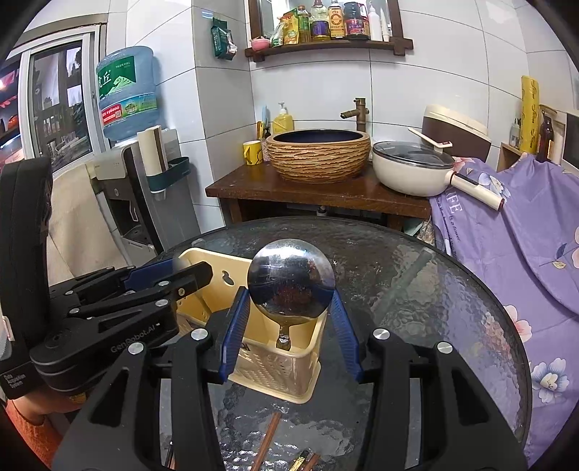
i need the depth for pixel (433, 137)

63.0 centimeters

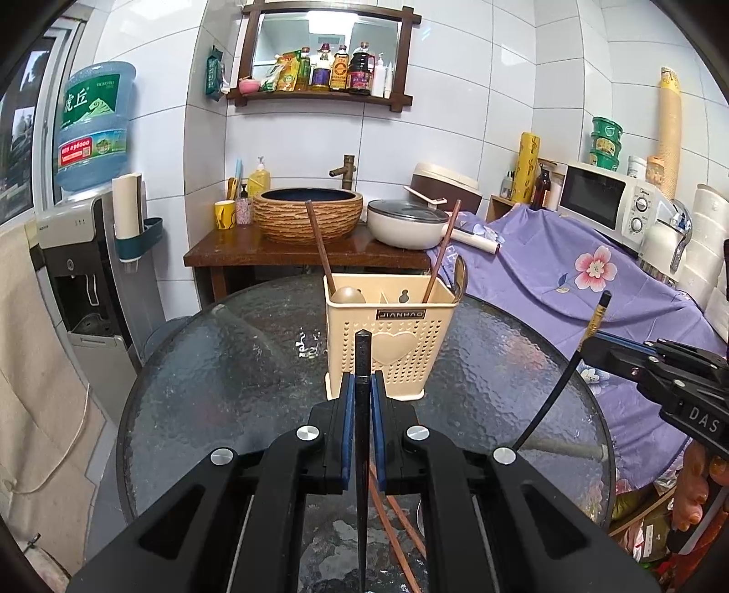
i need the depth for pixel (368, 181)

115.4 centimeters

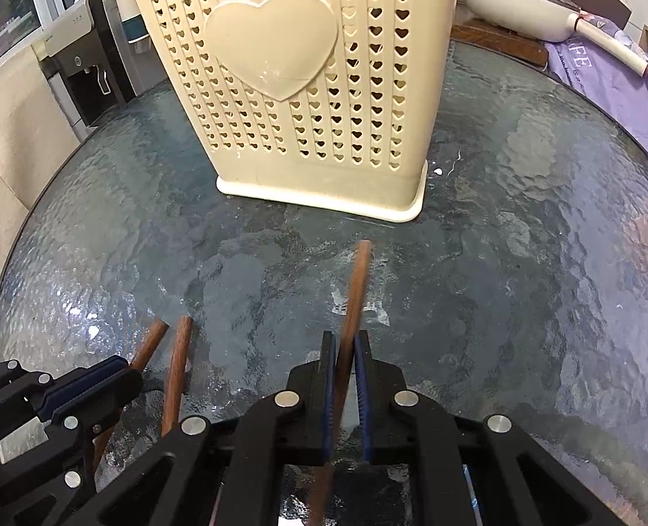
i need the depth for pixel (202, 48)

10.0 centimeters

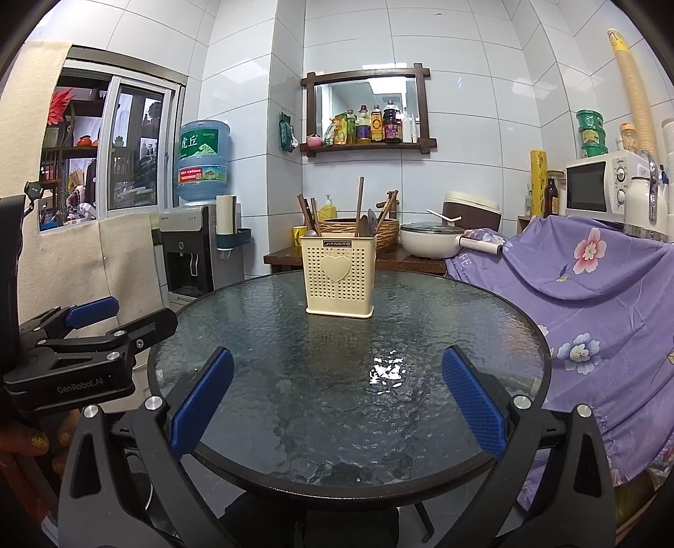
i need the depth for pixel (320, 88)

132.4 centimeters

